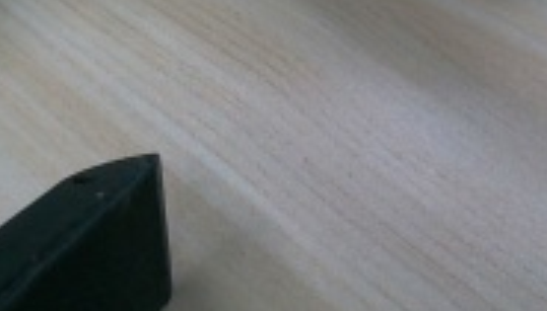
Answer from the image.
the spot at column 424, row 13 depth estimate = 12 cm
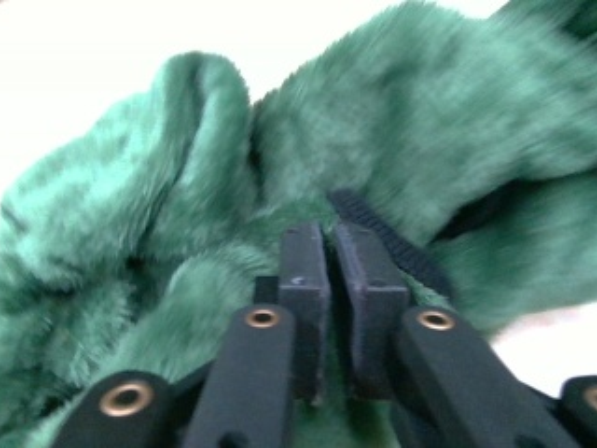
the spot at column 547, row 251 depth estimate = 10 cm
